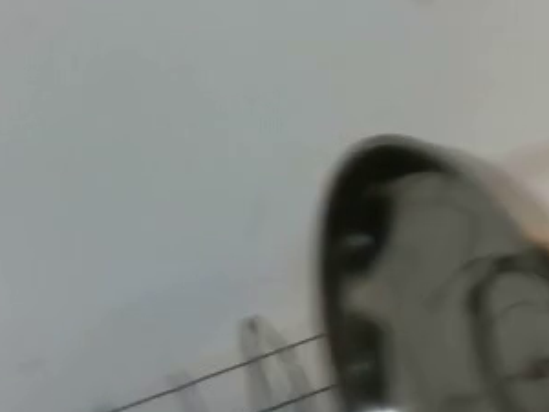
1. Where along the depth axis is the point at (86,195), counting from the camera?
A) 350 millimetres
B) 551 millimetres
B
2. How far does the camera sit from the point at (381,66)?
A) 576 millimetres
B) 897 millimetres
A
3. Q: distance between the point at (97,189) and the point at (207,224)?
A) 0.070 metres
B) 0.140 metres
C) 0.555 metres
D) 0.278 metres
A
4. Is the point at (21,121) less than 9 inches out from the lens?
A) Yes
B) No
B
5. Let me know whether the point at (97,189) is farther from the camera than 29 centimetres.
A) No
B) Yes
B
